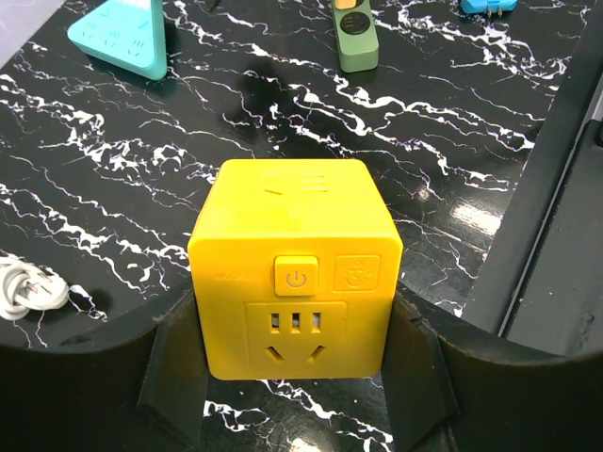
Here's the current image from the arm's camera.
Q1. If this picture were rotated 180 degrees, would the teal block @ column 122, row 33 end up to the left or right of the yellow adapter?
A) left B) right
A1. B

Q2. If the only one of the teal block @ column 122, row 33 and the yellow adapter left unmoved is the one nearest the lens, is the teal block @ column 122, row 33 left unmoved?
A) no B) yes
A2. A

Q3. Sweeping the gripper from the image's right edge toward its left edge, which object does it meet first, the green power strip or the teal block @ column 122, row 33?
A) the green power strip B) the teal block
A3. A

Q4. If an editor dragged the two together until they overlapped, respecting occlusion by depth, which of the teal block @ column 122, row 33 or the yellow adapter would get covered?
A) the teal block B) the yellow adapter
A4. A

